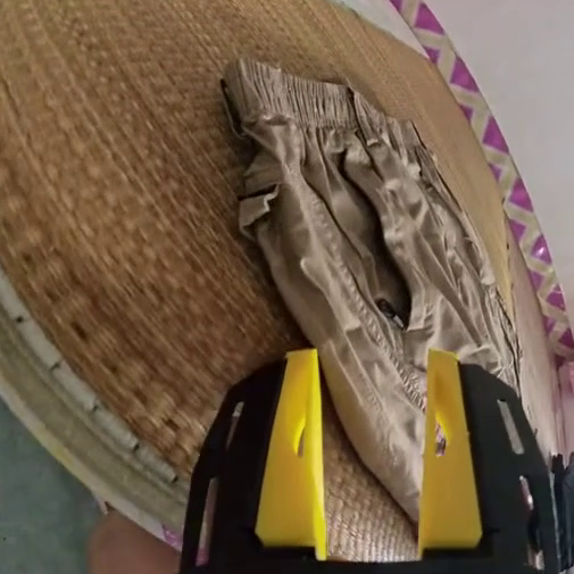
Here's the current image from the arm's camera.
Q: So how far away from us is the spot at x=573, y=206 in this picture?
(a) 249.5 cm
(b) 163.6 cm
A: b
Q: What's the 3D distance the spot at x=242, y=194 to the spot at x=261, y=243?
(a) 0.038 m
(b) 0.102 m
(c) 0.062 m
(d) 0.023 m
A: c
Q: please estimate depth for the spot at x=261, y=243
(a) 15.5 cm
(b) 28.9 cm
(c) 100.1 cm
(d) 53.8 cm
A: b
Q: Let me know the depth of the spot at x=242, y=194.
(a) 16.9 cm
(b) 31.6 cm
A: b
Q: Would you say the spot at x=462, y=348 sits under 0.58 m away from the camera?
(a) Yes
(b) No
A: a
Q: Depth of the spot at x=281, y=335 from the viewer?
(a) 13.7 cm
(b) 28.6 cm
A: b
